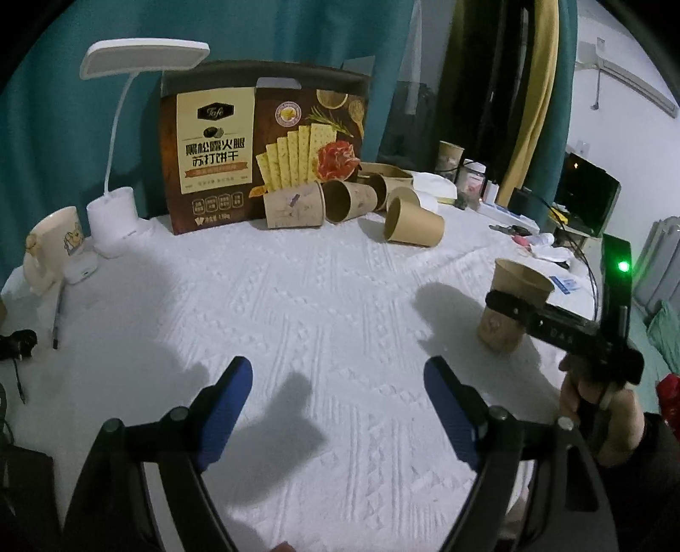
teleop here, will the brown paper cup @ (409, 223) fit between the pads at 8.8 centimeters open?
yes
